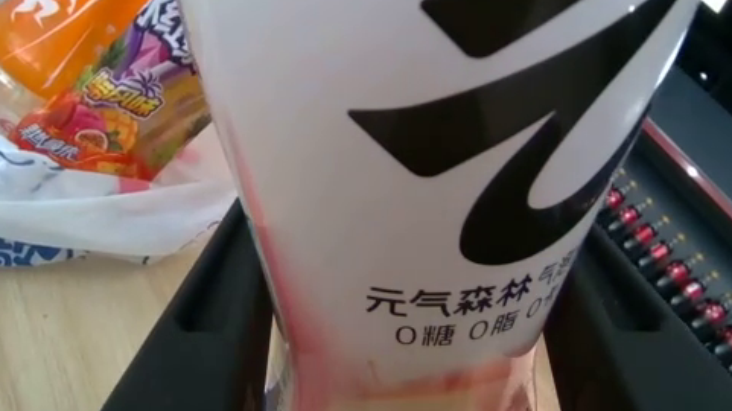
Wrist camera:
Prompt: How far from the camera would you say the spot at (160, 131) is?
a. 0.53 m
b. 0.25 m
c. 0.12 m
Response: b. 0.25 m

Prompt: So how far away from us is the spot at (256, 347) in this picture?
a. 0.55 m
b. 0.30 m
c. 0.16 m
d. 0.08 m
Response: d. 0.08 m

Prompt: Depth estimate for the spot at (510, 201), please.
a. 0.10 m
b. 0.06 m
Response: b. 0.06 m

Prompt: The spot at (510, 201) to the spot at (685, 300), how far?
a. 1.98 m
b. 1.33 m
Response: a. 1.98 m

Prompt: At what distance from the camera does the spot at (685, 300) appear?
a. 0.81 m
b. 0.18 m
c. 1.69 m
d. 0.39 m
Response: c. 1.69 m

